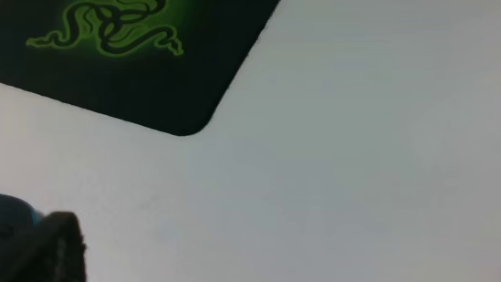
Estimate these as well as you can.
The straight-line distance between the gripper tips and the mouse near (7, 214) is 33cm.
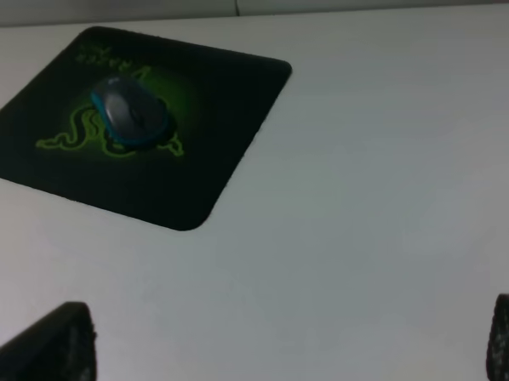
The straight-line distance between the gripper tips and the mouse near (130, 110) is 41cm.
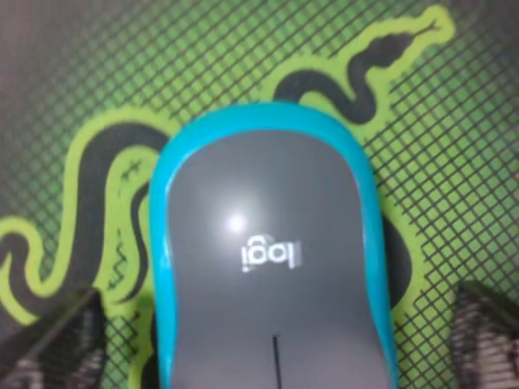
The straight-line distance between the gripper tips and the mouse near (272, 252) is 2cm.
